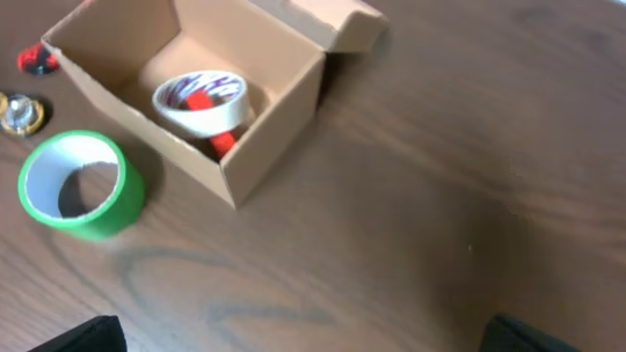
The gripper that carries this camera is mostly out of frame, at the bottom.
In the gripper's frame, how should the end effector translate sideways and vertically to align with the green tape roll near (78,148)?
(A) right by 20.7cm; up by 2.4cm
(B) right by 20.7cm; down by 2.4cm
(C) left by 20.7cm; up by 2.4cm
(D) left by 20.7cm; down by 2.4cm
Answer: (D)
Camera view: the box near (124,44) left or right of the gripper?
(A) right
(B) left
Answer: (B)
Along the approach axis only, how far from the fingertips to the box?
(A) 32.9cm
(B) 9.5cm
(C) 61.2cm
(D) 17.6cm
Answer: (A)
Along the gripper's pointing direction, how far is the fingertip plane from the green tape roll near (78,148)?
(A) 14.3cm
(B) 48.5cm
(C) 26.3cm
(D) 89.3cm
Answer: (C)
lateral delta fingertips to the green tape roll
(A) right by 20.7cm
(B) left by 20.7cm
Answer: (B)
